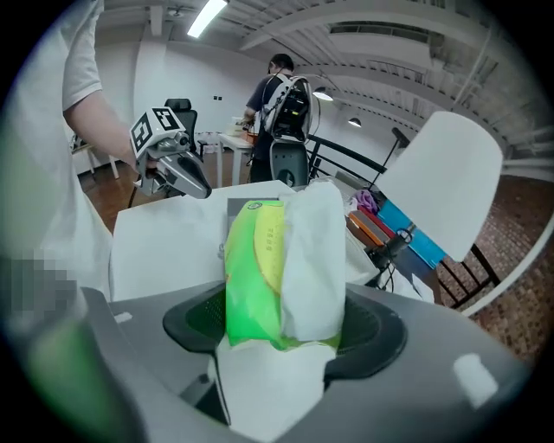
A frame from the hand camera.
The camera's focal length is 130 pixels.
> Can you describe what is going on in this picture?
A wide-angle gripper camera looks at a green and white soft package in a bright workspace, with someone on the left holding a device with black-and-white markers and another person wearing a backpack standing in the background.
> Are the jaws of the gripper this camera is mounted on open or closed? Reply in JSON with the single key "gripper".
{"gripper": "open"}
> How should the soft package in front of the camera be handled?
Hold it gently but securely so the soft packaging isn't crushed or torn.
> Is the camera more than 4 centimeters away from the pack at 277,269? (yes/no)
yes
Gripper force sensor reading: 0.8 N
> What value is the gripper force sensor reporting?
The gripper force sensor reports 0.8 N.
